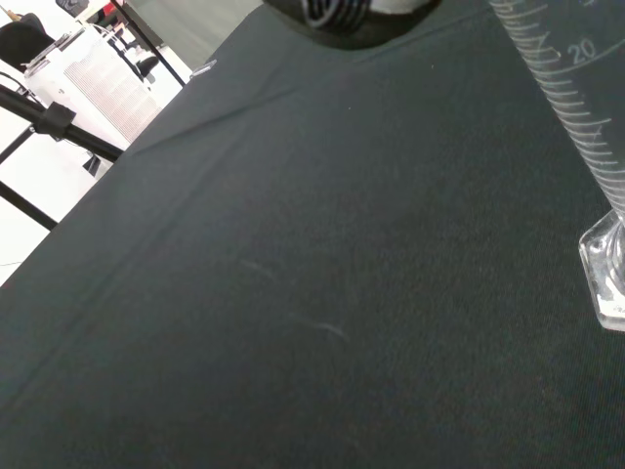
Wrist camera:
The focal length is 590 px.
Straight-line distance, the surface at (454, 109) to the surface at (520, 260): 13.7 centimetres.
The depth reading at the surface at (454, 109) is 33.8 centimetres.
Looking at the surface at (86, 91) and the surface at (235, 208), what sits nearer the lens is the surface at (235, 208).
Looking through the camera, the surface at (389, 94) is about 40.4 centimetres away.
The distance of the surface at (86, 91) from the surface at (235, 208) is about 244.0 centimetres.
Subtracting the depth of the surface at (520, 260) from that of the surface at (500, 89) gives 9.7 centimetres.
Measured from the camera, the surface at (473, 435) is 18.6 centimetres away.
